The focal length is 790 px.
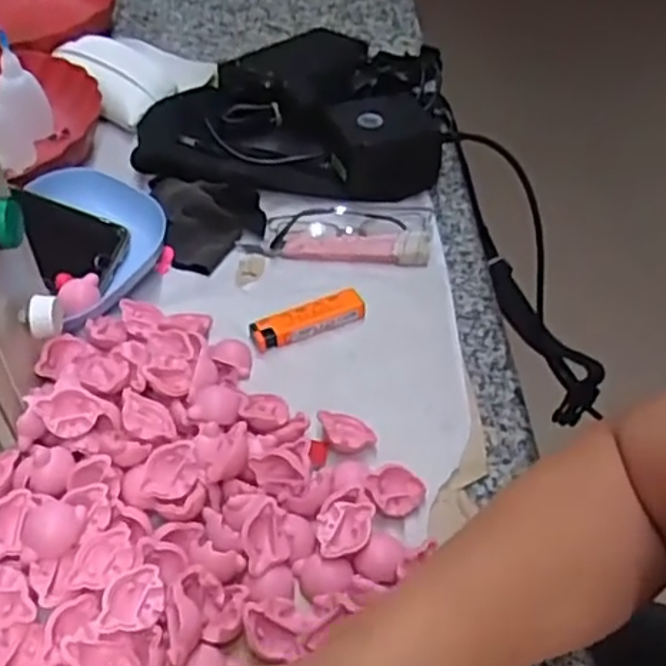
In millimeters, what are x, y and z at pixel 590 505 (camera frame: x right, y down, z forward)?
(117, 78, 365)

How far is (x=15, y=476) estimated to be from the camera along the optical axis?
17.45 inches

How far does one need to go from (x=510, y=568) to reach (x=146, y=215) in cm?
38.7

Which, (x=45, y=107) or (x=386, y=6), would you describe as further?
(x=386, y=6)

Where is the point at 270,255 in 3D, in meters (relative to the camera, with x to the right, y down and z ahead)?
(-0.049, -0.061, 0.615)

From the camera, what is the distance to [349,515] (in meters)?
0.432

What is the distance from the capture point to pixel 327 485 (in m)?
0.451

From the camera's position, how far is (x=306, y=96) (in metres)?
0.678

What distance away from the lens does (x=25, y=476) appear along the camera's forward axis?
439mm

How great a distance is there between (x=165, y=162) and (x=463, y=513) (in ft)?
1.253

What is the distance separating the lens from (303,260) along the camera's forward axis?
1.996ft

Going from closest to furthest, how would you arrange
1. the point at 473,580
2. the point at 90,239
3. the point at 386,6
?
the point at 473,580
the point at 90,239
the point at 386,6

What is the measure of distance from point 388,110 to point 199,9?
0.440 metres

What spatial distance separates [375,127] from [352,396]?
23.7 cm

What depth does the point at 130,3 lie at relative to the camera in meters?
0.988

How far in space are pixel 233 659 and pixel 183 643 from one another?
3.1 centimetres

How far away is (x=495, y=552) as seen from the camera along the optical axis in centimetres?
35.4

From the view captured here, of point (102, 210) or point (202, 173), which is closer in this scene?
point (102, 210)

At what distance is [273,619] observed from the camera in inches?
15.59

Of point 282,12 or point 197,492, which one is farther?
point 282,12

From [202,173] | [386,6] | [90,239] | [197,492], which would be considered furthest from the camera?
[386,6]

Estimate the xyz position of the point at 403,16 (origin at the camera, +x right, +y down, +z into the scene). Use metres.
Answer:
(0.081, -0.362, 0.904)

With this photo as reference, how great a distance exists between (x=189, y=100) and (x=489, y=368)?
1.311ft
